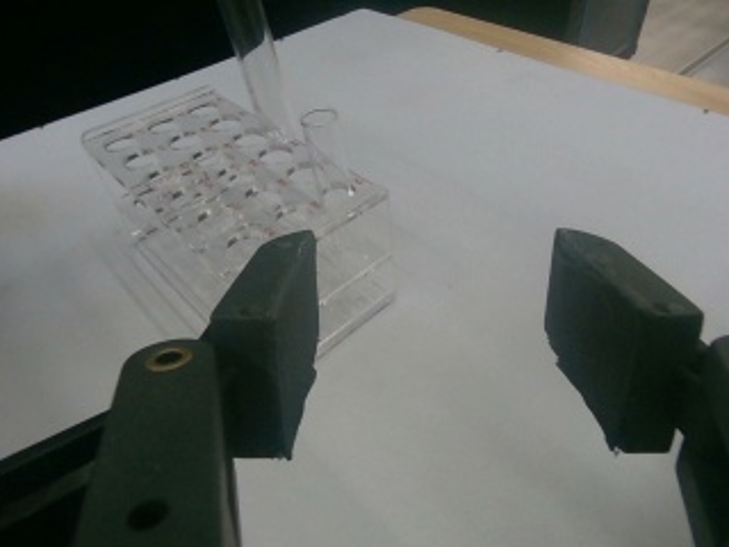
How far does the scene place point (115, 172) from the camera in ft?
0.824

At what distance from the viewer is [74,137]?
42.0 centimetres

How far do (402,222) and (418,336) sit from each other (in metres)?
0.090

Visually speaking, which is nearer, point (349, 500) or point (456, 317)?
point (349, 500)

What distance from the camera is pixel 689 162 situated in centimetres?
33.1

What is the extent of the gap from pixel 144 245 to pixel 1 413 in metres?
0.117

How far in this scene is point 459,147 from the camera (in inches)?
14.45

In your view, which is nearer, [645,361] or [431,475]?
[645,361]

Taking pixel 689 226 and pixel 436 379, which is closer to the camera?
pixel 436 379

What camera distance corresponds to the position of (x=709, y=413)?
0.067m

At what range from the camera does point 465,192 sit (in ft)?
1.076

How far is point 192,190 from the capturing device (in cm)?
23.5

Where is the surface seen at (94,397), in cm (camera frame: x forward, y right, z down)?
(24.1, -12.6, 5.8)

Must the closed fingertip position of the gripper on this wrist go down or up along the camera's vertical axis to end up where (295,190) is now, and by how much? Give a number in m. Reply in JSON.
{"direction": "up", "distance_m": 0.044}

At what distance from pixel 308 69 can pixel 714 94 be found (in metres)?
0.380

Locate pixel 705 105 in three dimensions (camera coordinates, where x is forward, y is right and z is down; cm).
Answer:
(42.1, 30.5, -15.0)

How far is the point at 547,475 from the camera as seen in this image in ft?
0.635

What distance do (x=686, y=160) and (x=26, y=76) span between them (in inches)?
27.09

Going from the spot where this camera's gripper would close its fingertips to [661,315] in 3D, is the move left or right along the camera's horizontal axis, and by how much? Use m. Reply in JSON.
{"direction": "right", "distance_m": 0.027}

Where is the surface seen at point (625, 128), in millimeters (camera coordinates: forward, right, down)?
(368, 201, -112)

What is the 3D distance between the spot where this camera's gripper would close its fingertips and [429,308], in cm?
15.1

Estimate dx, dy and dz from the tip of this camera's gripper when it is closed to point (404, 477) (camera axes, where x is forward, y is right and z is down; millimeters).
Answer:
(88, 0, 76)

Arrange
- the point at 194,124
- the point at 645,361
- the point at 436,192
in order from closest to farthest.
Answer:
the point at 645,361, the point at 194,124, the point at 436,192

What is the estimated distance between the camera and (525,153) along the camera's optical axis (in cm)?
35.4

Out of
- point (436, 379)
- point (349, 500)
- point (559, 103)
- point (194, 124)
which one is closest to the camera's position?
point (349, 500)

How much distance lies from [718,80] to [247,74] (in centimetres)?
228.1

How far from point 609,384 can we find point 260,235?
0.505 ft
